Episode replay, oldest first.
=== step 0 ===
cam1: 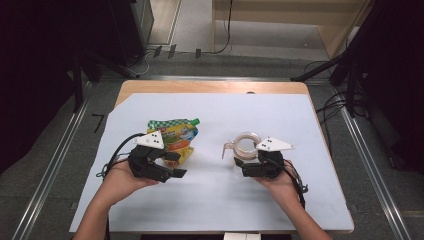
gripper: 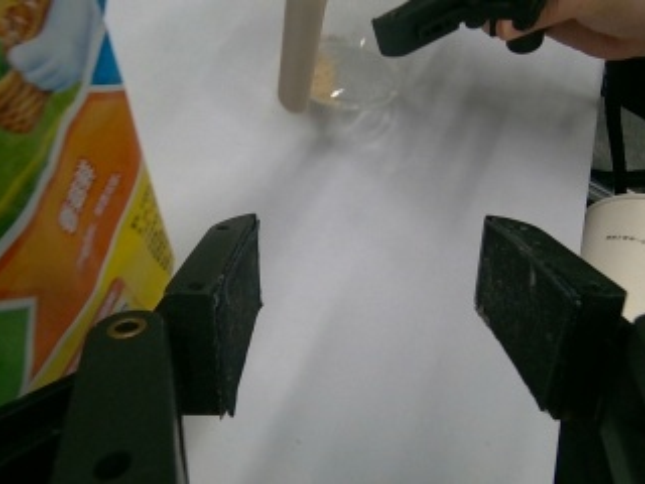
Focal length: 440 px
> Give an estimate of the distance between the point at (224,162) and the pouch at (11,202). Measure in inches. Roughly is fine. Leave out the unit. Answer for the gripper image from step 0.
7
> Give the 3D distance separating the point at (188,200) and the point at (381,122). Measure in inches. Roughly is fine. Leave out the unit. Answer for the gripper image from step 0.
6
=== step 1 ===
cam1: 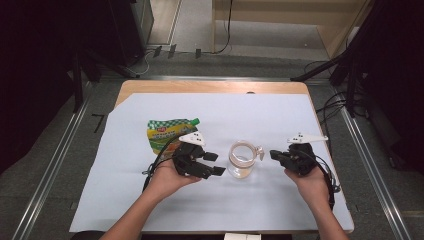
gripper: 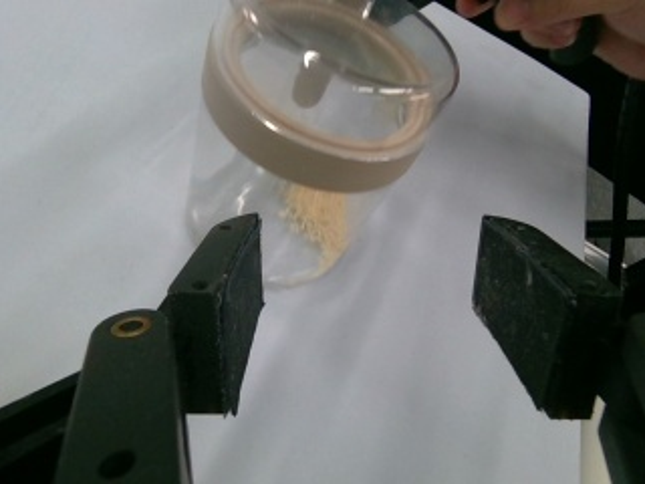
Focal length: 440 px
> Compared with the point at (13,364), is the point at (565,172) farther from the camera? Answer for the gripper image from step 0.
Yes.
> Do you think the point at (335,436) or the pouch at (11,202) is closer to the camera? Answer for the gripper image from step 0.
pouch at (11,202)
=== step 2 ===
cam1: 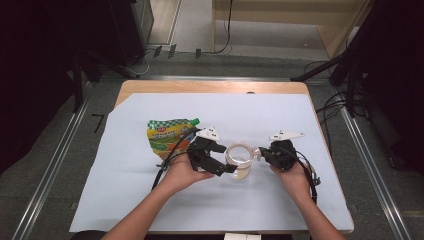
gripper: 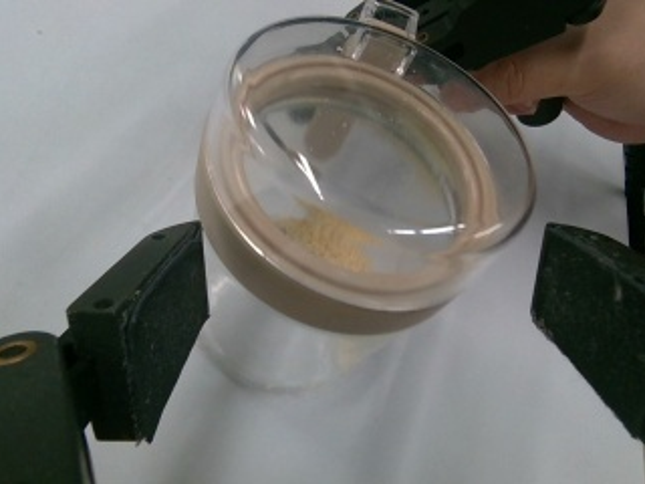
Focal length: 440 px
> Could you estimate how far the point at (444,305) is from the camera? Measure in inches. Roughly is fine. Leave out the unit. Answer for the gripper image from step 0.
10
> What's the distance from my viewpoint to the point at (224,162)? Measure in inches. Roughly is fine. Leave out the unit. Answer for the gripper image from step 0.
10
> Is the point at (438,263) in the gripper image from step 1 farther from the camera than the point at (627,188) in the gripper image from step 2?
No.
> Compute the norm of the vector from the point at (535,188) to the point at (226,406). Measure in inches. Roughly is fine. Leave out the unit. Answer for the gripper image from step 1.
11
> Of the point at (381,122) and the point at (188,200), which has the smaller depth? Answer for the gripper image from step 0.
point at (188,200)
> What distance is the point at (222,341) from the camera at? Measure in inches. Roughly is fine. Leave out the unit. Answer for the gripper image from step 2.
7
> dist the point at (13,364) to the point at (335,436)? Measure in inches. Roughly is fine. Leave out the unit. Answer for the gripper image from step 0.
5
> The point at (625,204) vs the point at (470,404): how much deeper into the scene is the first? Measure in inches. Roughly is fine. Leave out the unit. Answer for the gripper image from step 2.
4
